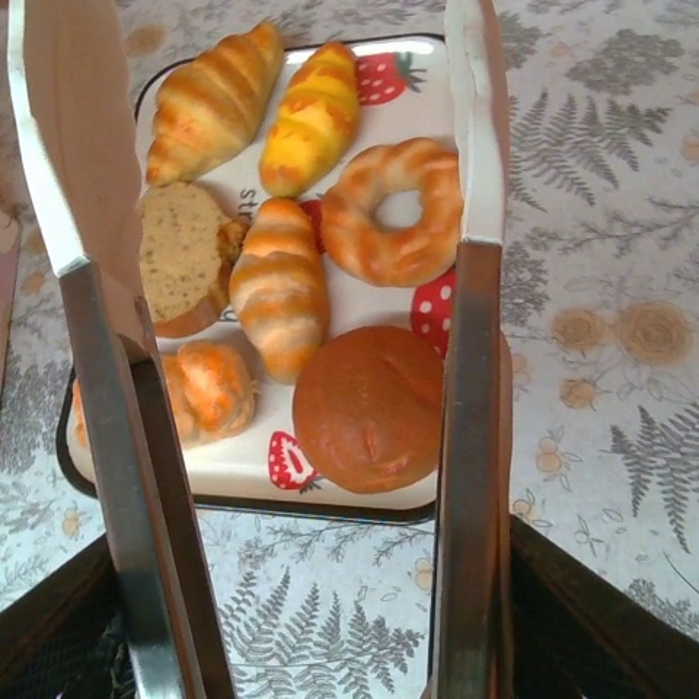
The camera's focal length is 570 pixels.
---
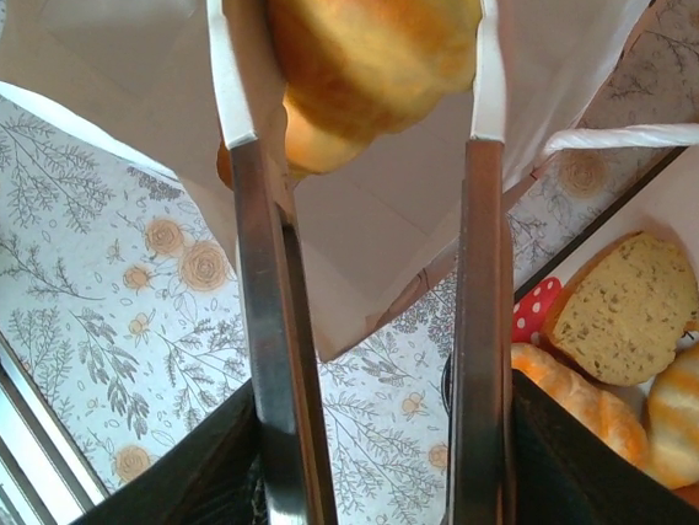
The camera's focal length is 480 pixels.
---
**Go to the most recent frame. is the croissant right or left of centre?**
right

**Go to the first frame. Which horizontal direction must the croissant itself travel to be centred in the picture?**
right

